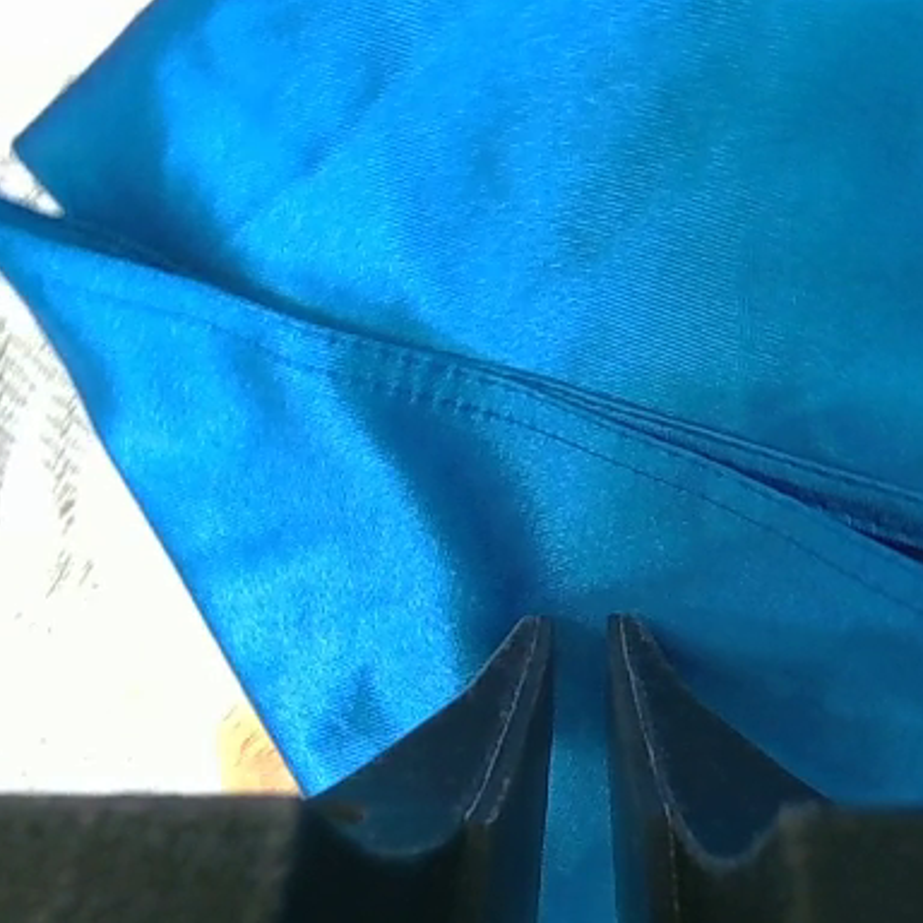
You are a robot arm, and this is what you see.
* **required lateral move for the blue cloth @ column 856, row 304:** Right.
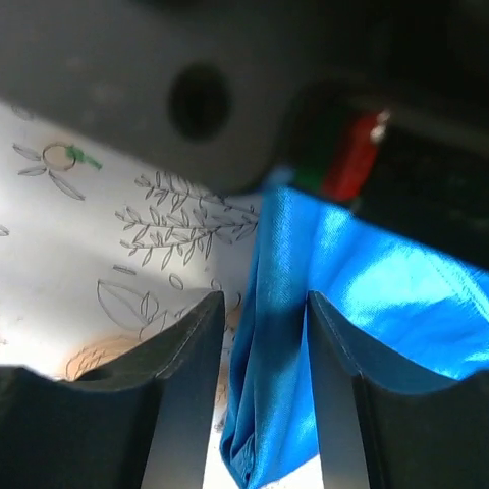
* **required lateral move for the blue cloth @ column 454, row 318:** Right.
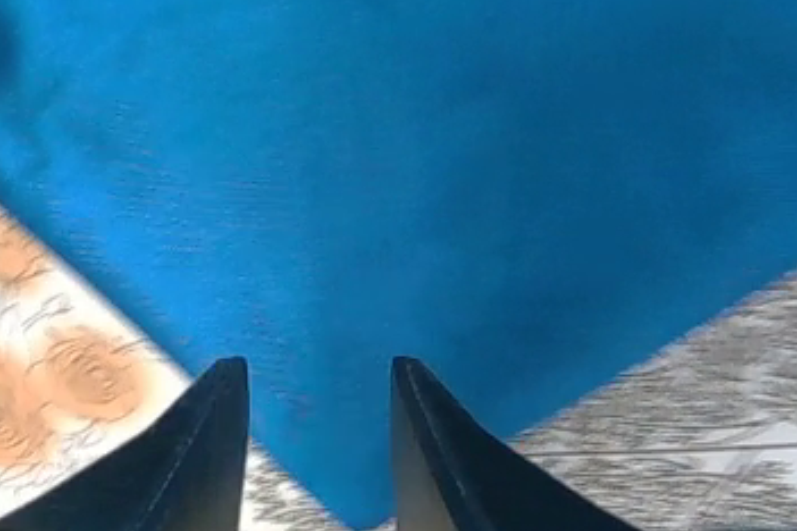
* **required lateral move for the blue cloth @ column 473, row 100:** Right.
